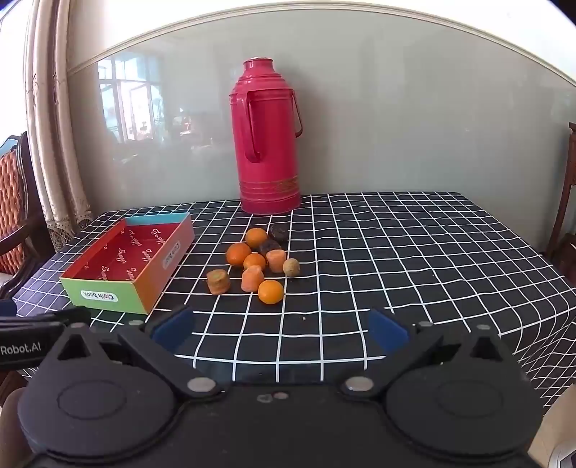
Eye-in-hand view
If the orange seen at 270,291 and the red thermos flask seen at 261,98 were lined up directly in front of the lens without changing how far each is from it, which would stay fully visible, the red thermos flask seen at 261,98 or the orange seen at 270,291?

the orange

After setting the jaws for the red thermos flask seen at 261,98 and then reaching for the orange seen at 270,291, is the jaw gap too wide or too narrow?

too wide

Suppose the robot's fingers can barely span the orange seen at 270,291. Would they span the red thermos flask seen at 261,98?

no

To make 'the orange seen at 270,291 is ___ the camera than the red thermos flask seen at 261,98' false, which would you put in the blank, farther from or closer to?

farther from

